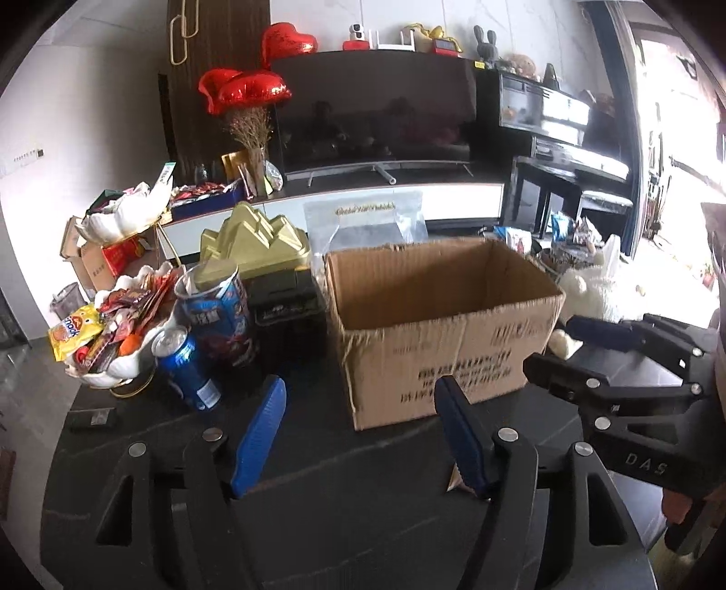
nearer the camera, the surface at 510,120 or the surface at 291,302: surface at 291,302
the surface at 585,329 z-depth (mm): 143
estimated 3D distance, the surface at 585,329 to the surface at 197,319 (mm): 398
